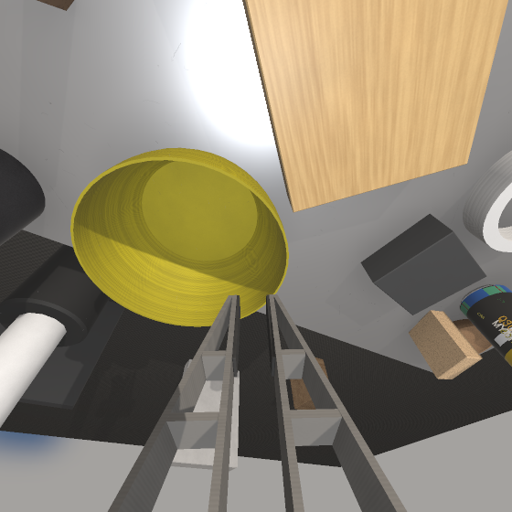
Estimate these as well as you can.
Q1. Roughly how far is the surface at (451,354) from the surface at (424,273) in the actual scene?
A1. 0.129 meters

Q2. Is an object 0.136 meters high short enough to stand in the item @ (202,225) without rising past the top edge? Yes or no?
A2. no

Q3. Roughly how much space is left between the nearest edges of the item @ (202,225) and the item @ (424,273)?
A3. 0.105 meters

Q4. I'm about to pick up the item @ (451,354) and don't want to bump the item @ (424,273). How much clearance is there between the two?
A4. 0.062 meters

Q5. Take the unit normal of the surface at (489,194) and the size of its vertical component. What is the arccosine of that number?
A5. 90°

